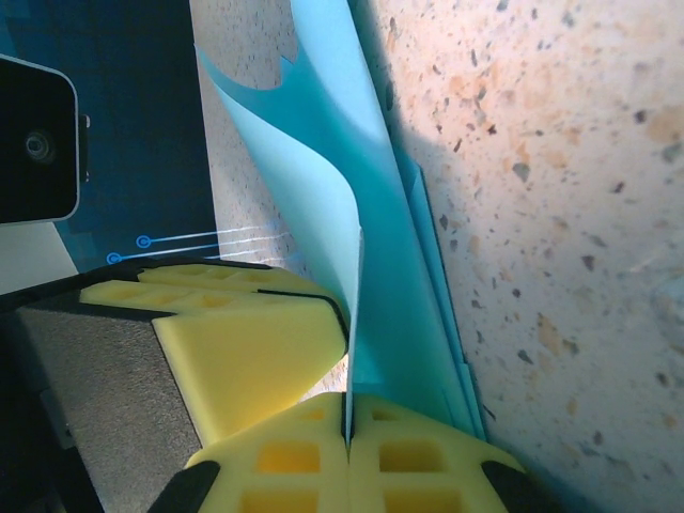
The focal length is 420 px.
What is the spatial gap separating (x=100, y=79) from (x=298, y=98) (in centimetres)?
46.1

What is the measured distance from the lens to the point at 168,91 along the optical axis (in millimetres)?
488

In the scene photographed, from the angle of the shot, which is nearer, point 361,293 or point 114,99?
point 361,293

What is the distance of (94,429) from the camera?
3.59 inches

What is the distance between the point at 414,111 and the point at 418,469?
63 mm

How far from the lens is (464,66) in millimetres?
63

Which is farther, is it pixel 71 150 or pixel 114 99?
pixel 114 99

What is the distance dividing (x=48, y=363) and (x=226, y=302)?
0.04 metres

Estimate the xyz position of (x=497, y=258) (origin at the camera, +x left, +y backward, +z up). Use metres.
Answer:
(-0.023, -0.063, 0.000)

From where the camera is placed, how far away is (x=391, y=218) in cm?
8.3

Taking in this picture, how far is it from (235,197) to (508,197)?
27.2 cm

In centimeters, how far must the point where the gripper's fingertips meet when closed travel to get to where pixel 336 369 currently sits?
4.7

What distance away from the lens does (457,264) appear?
0.07m

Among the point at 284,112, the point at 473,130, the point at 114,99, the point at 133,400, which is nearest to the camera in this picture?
the point at 473,130

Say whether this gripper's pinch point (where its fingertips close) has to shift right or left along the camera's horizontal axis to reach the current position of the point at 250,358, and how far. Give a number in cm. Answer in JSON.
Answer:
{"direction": "left", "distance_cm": 2.1}

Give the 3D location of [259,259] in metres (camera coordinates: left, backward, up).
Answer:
(0.051, -0.253, 0.001)

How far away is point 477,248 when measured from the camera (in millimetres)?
67

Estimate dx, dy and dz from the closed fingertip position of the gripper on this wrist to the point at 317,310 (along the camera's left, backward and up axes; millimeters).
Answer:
(7, -3, 23)

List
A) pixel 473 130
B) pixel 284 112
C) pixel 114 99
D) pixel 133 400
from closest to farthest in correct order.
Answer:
pixel 473 130 < pixel 133 400 < pixel 284 112 < pixel 114 99

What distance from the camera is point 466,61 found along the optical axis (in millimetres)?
63

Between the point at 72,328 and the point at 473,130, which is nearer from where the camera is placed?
the point at 473,130

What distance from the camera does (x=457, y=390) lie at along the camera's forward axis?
75mm

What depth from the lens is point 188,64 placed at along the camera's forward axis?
19.07 inches

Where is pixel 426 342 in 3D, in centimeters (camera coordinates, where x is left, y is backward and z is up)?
(-1.6, -8.1, -1.6)

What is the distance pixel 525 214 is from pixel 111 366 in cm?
8.3

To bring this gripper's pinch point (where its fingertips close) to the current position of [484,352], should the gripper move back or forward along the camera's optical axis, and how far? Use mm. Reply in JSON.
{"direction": "back", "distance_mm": 24}

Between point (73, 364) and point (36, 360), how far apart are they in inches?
0.44
